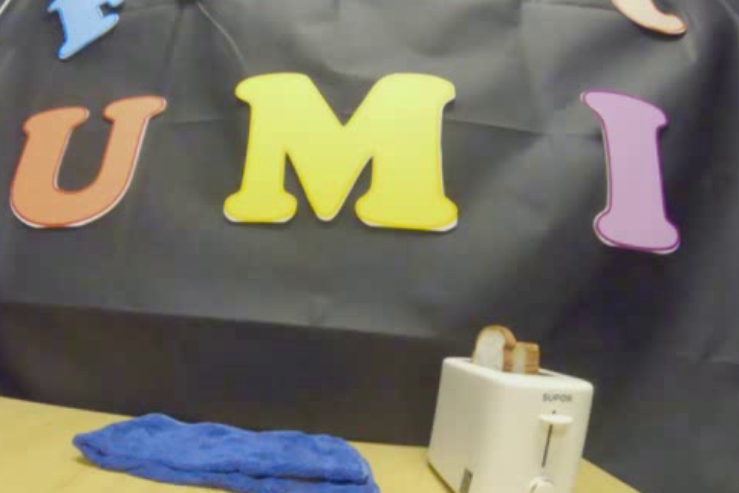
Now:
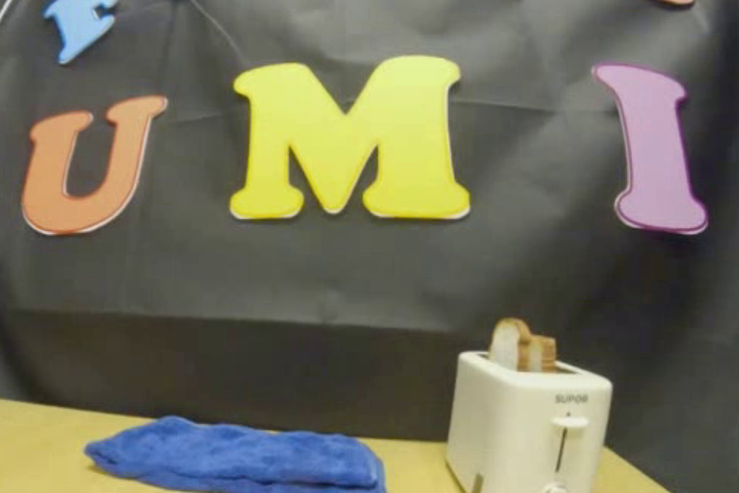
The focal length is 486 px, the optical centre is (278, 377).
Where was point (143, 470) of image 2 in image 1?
[133, 463]
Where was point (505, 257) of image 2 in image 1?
[489, 270]
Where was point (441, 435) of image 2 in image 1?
[422, 439]
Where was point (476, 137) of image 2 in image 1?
[467, 154]
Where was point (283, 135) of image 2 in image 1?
[281, 142]
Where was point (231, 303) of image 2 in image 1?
[219, 304]
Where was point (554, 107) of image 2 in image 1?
[542, 129]
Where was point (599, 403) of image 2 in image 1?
[581, 403]
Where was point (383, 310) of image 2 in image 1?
[369, 315]
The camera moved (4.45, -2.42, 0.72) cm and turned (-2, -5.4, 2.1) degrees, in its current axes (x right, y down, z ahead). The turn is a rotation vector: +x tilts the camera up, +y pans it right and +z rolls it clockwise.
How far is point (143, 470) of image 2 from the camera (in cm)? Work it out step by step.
In image 1: (133, 463)
Lens distortion: too large to triangulate
Depth ≈ 53.4 cm
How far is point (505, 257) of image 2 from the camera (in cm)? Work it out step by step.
In image 1: (489, 270)
Lens distortion: too large to triangulate
Depth ≈ 58.5 cm
